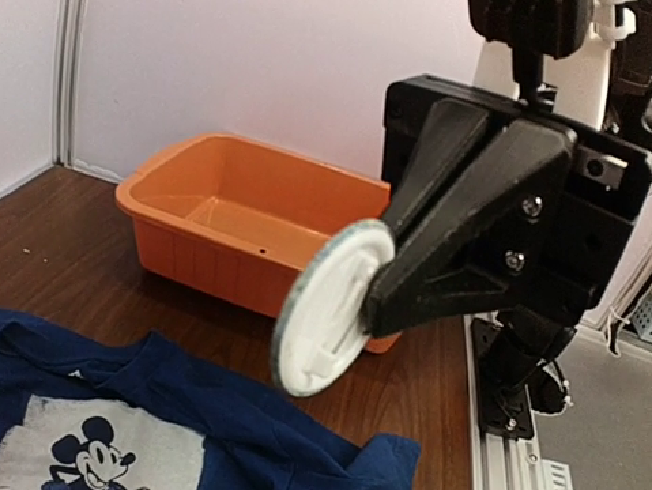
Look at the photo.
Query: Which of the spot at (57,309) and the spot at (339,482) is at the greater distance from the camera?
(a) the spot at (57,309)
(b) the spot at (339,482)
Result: (a) the spot at (57,309)
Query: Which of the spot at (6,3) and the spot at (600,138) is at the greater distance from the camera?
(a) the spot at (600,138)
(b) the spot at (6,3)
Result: (b) the spot at (6,3)
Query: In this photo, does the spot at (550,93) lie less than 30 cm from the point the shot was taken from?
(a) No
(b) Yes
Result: (b) Yes
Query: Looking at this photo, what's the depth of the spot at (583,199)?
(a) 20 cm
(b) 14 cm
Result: (b) 14 cm
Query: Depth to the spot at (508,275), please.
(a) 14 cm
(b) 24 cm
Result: (a) 14 cm
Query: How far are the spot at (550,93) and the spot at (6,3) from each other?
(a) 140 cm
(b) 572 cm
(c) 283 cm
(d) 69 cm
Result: (d) 69 cm
